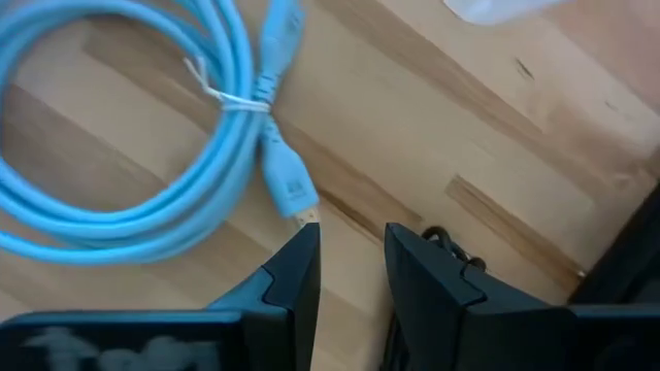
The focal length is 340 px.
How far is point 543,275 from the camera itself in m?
0.18

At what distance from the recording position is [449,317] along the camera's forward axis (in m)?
0.07

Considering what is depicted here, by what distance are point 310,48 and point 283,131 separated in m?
0.04

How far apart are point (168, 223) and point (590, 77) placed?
0.22 metres

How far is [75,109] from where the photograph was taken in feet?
0.52

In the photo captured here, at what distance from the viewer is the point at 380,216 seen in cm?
17.2

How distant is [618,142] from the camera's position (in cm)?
17.3

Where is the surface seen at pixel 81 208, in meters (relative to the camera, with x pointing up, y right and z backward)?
(-0.013, -0.122, -0.165)

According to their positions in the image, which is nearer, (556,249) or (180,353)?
(180,353)

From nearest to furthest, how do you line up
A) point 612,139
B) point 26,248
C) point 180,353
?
point 180,353, point 26,248, point 612,139

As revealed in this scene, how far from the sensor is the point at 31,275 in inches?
6.59

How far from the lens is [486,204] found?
0.571 ft

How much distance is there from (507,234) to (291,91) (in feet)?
0.44

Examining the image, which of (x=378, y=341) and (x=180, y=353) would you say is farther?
(x=378, y=341)

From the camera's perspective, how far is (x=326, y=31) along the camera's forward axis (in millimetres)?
160

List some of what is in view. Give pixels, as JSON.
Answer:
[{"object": "light-blue coiled cable", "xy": [155, 155]}]

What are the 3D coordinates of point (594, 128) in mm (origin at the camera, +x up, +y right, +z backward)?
(28, 138, -172)

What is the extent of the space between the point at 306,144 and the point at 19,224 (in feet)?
0.48
